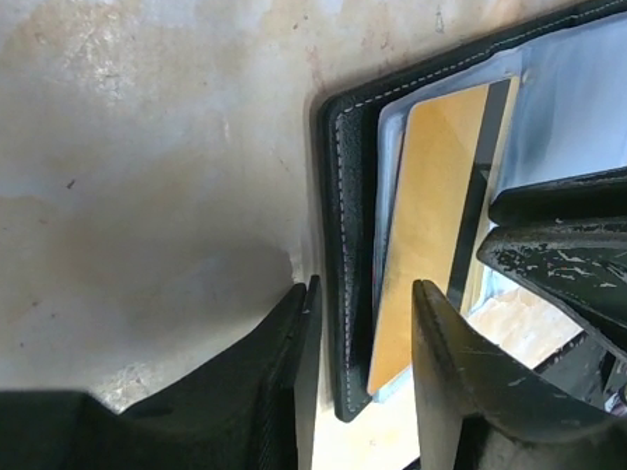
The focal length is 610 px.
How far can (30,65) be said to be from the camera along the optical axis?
8.9cm

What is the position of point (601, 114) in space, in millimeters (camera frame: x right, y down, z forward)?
(103, -43, 208)

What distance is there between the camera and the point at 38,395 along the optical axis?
36mm

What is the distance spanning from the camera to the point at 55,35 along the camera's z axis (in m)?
0.09

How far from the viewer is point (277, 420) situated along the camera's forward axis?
7.5 cm

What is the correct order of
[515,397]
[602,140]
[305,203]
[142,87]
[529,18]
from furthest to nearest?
[602,140] → [529,18] → [305,203] → [142,87] → [515,397]

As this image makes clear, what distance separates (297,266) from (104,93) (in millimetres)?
65

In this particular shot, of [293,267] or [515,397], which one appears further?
[293,267]

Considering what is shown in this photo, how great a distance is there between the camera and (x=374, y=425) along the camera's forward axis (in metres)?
0.21

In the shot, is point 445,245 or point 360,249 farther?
point 445,245

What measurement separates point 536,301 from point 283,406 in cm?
21.7

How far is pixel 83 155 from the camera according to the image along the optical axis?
100mm

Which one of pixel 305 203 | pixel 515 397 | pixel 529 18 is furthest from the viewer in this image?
pixel 529 18

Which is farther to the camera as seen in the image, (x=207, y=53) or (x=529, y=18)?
(x=529, y=18)

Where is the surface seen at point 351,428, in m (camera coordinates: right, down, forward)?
(0.013, 0.065, 0.203)

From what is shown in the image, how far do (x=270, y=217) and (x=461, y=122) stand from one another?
58 mm

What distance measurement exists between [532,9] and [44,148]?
136 millimetres

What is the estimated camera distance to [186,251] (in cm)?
12.3

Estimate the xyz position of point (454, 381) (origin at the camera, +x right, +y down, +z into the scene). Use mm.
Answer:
(20, 21, 85)

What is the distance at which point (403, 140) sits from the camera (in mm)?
142

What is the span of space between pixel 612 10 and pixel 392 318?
4.86 inches

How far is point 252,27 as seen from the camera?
4.33 inches

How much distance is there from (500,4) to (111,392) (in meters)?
0.13
